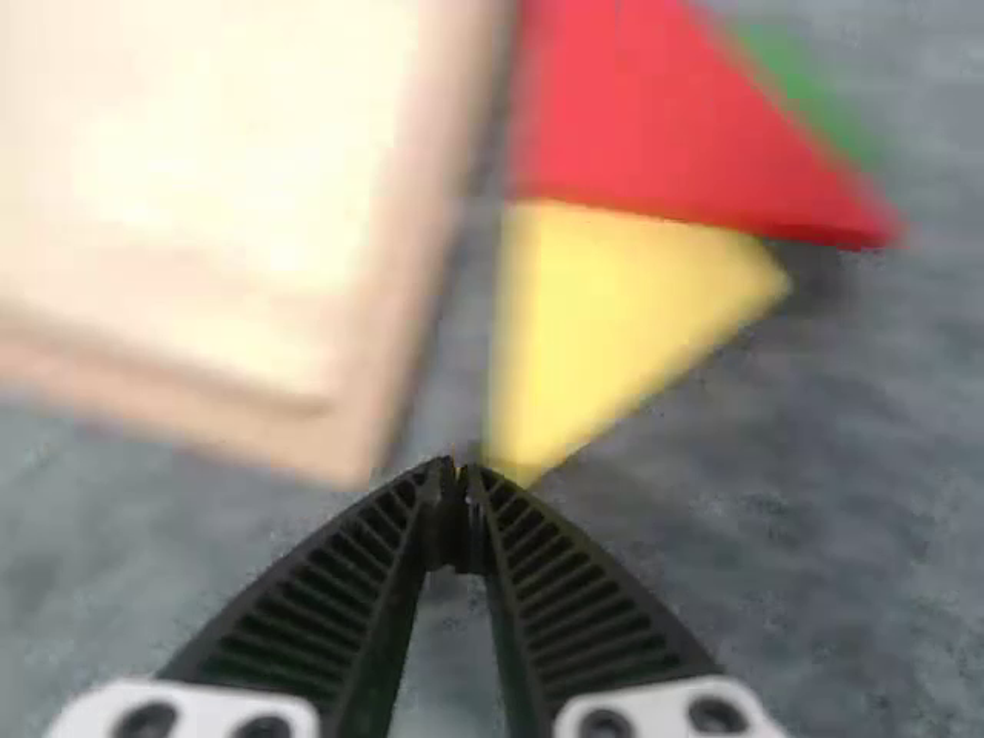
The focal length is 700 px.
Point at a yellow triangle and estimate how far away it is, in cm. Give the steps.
Pixel: (600, 325)
Edges: (517, 206), (655, 393)
Size in the image = √((655 − 517)² + (393 − 206)²) = 232 px
Real size ≈ 5.2 cm
Distance = focal length × real size ÷ size in the image = 700 × 5.2 ÷ 232 = 15.7 cm
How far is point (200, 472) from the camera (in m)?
0.14
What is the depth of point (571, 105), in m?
0.16
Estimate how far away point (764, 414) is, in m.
0.15
